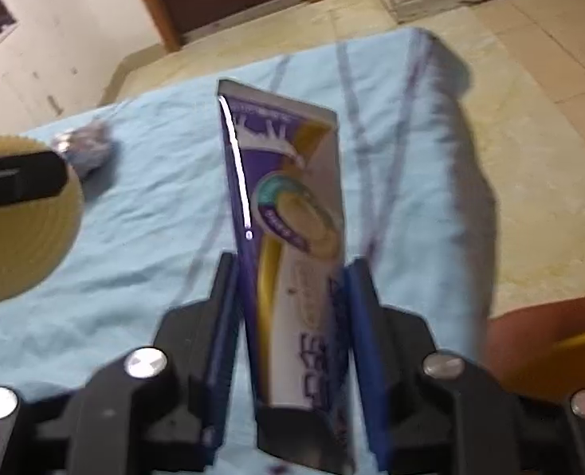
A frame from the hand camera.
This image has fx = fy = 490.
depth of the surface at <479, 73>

About 1496 mm.

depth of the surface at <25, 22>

About 1738 mm.

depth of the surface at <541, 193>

About 1109 mm.

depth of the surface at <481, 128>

About 1327 mm.

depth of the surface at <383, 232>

About 208 mm.

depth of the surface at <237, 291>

About 109 mm.

